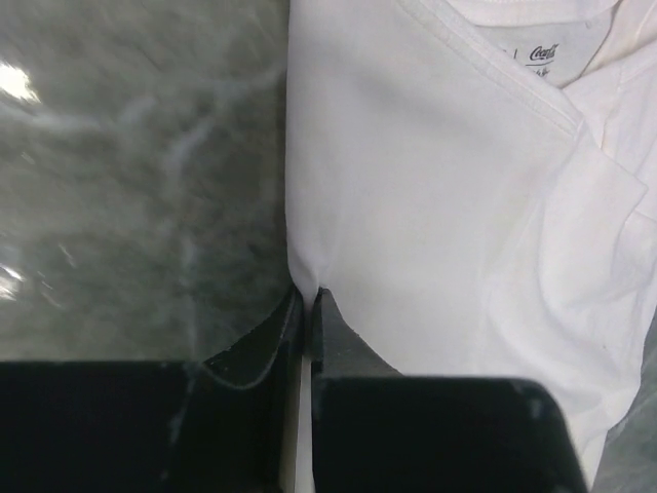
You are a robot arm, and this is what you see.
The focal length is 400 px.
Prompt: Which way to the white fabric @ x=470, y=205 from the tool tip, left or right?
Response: Right, judging by the image.

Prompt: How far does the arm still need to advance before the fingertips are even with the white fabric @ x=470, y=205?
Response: About 4 centimetres.

